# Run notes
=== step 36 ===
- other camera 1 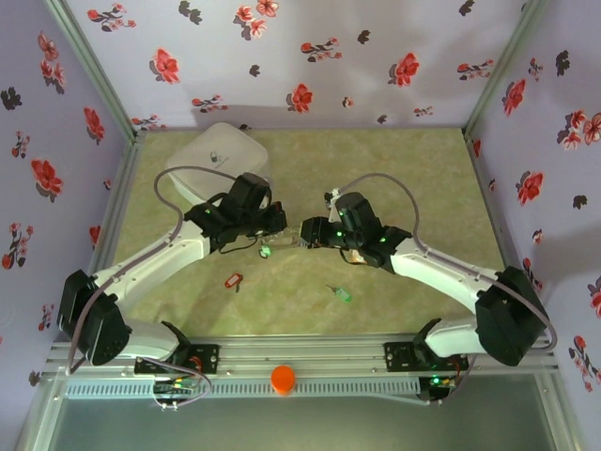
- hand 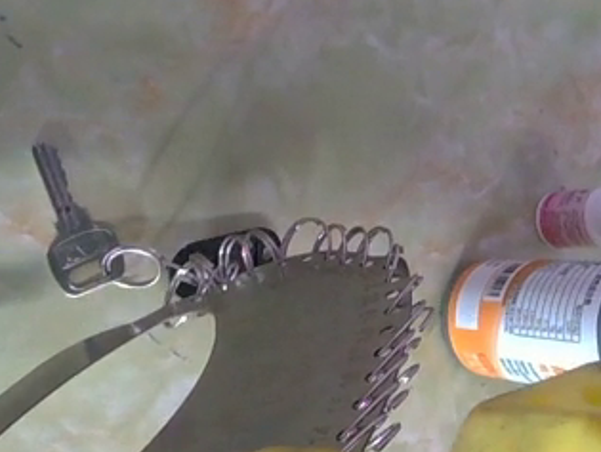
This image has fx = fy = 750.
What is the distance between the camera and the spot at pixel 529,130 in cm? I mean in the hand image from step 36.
37.6 centimetres.

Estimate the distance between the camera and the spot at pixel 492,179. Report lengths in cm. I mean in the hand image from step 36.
36.2 centimetres.

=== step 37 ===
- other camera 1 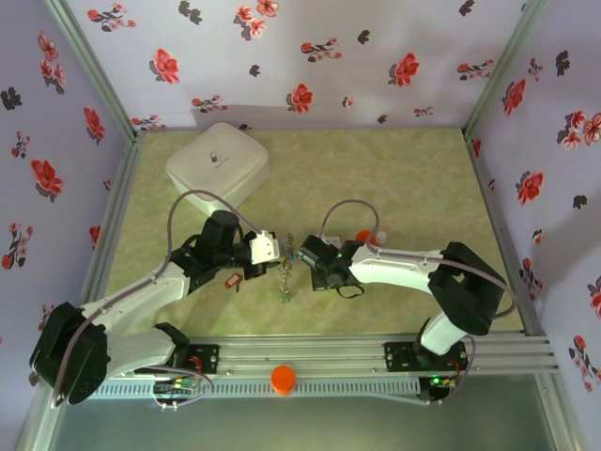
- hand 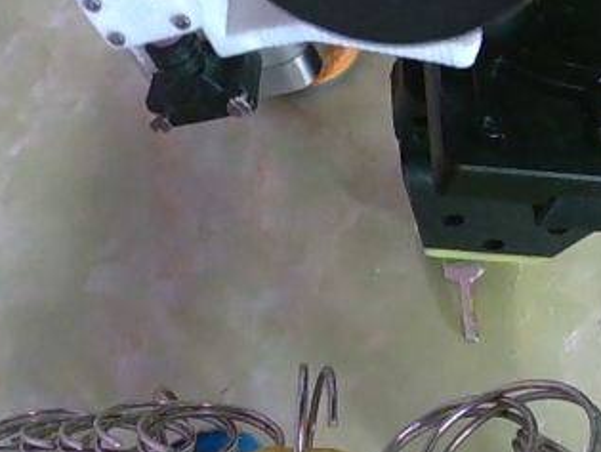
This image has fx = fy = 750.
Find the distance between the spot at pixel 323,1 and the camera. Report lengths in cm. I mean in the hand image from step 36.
31.2 centimetres.

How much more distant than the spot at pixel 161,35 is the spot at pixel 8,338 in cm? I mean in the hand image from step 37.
12.5 centimetres.

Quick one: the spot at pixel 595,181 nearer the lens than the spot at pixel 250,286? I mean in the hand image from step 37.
Yep.

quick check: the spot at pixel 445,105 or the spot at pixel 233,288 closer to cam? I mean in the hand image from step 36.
The spot at pixel 233,288.

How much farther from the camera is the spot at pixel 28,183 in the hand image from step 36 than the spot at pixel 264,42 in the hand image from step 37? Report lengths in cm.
9.3 centimetres.

